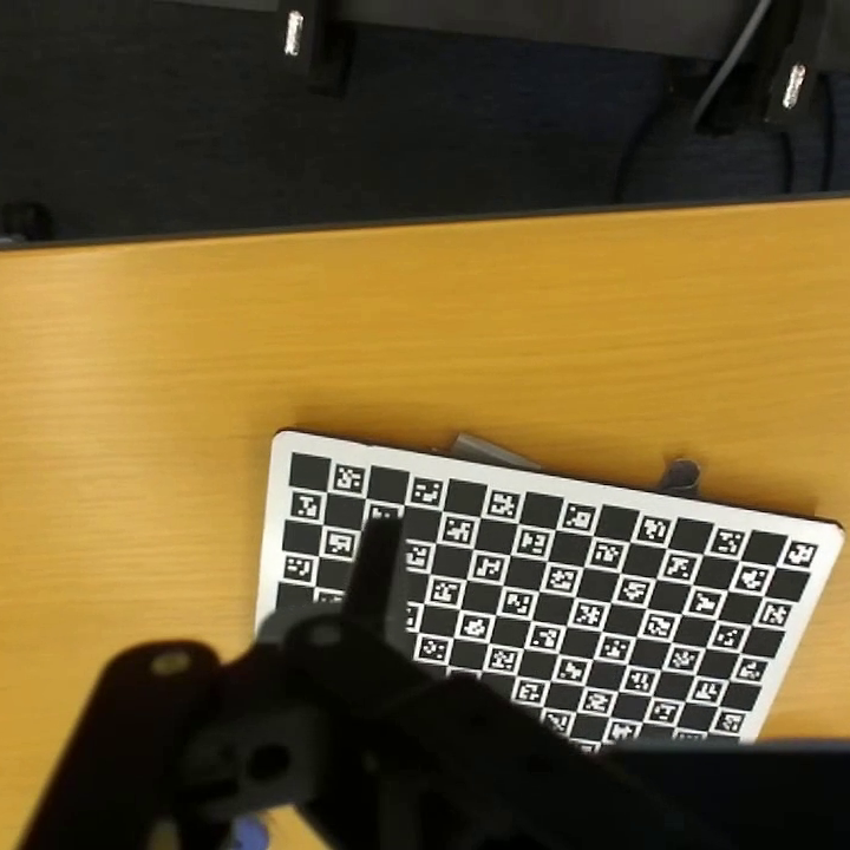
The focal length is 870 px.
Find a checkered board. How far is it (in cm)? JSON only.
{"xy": [613, 597], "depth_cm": 46.9}
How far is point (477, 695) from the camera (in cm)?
9.5
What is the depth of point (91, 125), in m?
1.351
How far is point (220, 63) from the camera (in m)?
1.320
